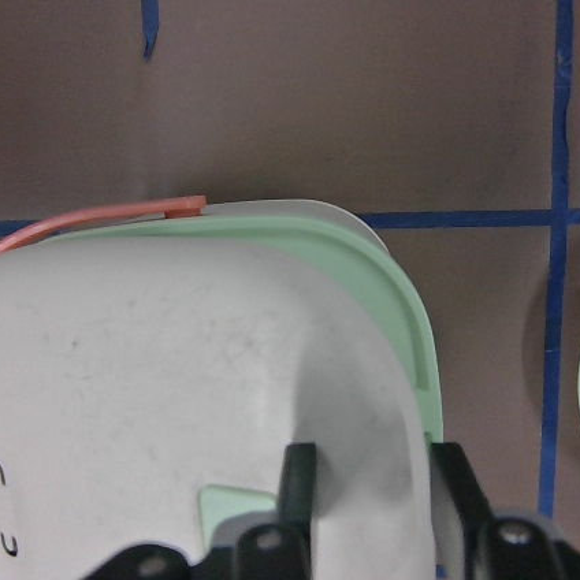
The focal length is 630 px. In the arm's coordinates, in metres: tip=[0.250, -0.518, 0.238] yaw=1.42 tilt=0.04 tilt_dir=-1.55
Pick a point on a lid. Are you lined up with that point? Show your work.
Lid: at (160, 390)
Where the gripper would land: (373, 483)
Error right in the image ≈ -0.063 m
Error up in the image ≈ 0.015 m
Image right, in the arm's axes = (cos(yaw), sin(yaw)) = (cos(1.42), sin(1.42)) = (0.150, 0.989)
Image up, in the arm's axes = (-sin(yaw), cos(yaw)) = (-0.989, 0.150)
Move = error right × image right + error up × image up = -0.063 × (0.150, 0.989) + 0.015 × (-0.989, 0.150) = (-0.024, -0.060) m
New position = tip + move = (0.250, -0.518) + (-0.024, -0.060) = (0.226, -0.578) m
Distance to move = √((-0.024)² + (-0.060)²) = 0.065 m
Lined up (within 0.02 m)? 0.065 ≥ 0.02, so no
